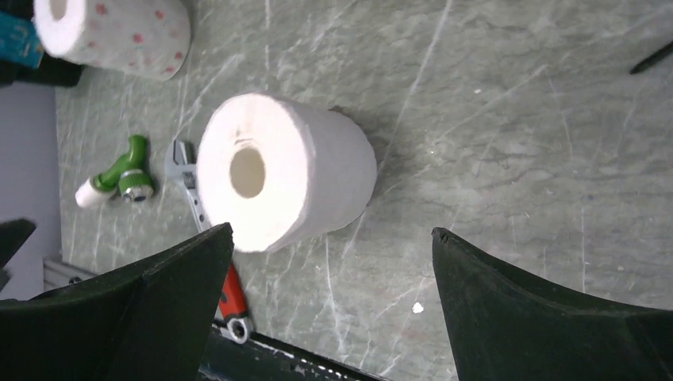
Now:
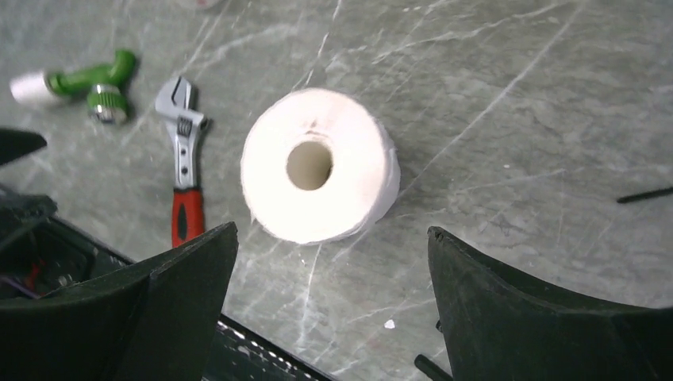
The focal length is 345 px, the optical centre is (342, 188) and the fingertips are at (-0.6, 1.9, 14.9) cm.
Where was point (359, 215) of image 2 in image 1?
[300, 203]
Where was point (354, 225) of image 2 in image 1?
[298, 214]
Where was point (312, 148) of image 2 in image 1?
[247, 156]
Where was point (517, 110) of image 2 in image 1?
[465, 26]
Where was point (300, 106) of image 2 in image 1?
[224, 121]
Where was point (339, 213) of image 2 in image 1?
[282, 208]
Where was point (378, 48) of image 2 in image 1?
[312, 34]
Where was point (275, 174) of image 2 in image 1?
[225, 191]
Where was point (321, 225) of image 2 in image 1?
[272, 226]
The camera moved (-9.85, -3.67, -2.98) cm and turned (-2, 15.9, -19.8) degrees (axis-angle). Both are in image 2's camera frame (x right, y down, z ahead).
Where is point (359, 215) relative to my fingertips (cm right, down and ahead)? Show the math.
Same point in image 1: (300, 203)
Lens distortion: small
Without the rotation = (300, 203) rotated by (2, -15.9, 19.8) degrees = (198, 158)
Shift in x = 198 - 359 = -161 px
Pixels from centre = 198 - 342 = -144 px
Depth = (focal length * move right - pixels from centre * move ahead) / shift = (345 * (-9.85) - (-144) * (-2.98)) / (-161) = (-3398.25 - 429.12) / (-161) = -3827.37 / (-161) = 23.8 cm
Right of the camera = (x - centre x) * depth / focal length = (359 - 342) * 23.8 / 345 = 1.2 cm
Down from the camera = (y - centre y) * depth / focal length = (215 - 188) * 23.8 / 345 = 1.9 cm
Offset = (right, down, depth) - fingertips = (1.2, 1.9, 23.8) - (-0.6, 1.9, 14.9) = (1.8, 0.0, 8.9) cm
If I closed now, would that point be between the fingertips? no
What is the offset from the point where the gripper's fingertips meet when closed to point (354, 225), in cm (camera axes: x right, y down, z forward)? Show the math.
Same point in image 1: (298, 214)
Lens distortion: small
Without the rotation = (298, 214) rotated by (2, -15.9, 19.8) degrees = (192, 169)
Shift in x = 192 - 354 = -162 px
Pixels from centre = 192 - 342 = -150 px
Depth = (focal length * move right - pixels from centre * move ahead) / shift = (345 * (-9.85) - (-150) * (-2.98)) / (-162) = (-3398.25 - 447) / (-162) = -3845.25 / (-162) = 23.7 cm
Right of the camera = (x - centre x) * depth / focal length = (354 - 342) * 23.7 / 345 = 0.8 cm
Down from the camera = (y - centre y) * depth / focal length = (225 - 188) * 23.7 / 345 = 2.5 cm
Offset = (right, down, depth) - fingertips = (0.8, 2.5, 23.7) - (-0.6, 1.9, 14.9) = (1.4, 0.6, 8.8) cm
If I closed now, would that point be between the fingertips? no
